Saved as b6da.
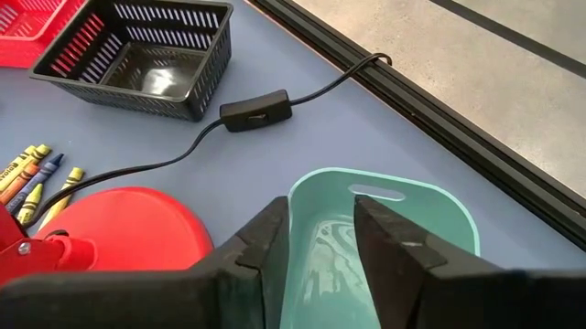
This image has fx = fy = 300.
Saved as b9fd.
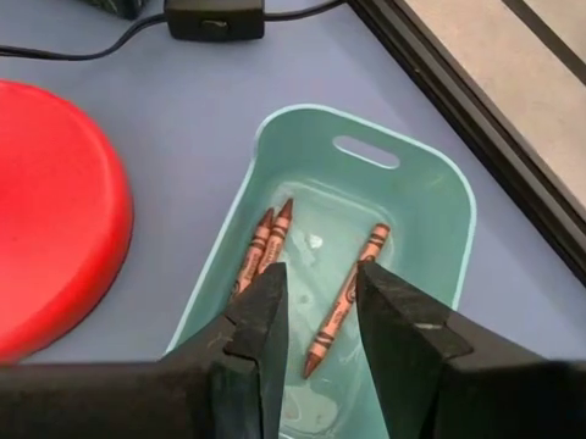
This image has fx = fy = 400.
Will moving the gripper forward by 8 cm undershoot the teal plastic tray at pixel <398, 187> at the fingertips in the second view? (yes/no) yes
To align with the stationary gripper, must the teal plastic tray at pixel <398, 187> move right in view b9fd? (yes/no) no
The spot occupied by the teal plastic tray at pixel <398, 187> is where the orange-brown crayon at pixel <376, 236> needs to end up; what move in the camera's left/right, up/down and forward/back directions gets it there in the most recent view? right by 0.9 cm; up by 2.7 cm; back by 1.0 cm
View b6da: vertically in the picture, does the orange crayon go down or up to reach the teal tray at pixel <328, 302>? down
